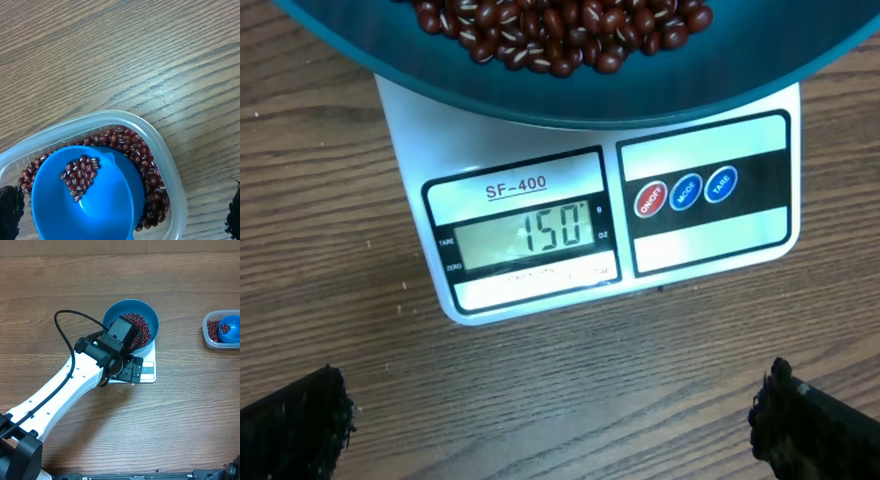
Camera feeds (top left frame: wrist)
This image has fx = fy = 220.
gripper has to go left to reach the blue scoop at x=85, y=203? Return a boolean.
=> true
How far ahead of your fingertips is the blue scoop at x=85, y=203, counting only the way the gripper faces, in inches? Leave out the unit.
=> 3.1
